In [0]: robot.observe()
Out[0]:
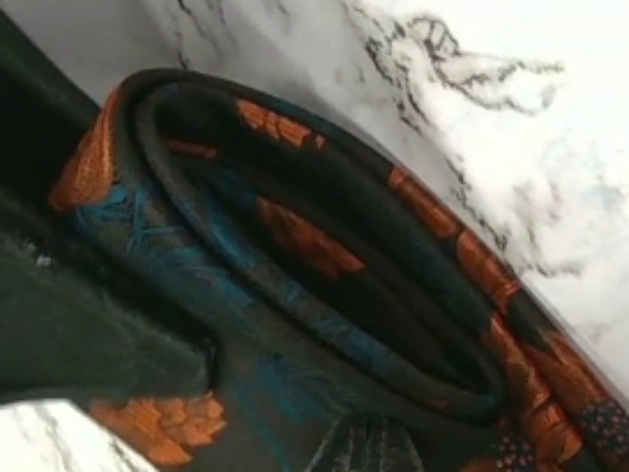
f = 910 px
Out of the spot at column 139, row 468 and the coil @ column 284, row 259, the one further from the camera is the spot at column 139, row 468.
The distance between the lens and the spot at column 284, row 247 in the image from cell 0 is 6.0 in.
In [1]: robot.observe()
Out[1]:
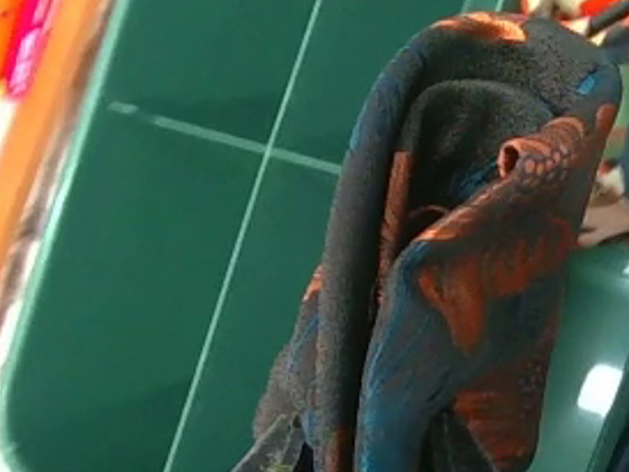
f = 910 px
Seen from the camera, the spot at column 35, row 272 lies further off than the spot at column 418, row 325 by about 6.5 in.
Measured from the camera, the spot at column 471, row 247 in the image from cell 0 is 6.0 in away.
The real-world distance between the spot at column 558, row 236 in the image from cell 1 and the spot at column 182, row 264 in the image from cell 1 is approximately 7.8 in.
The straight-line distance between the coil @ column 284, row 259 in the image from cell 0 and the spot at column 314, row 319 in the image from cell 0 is 0.7 in.
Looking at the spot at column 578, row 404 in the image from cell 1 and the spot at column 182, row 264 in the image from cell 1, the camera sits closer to the spot at column 578, row 404 in the image from cell 1.
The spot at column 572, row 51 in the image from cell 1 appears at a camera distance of 5.4 in.
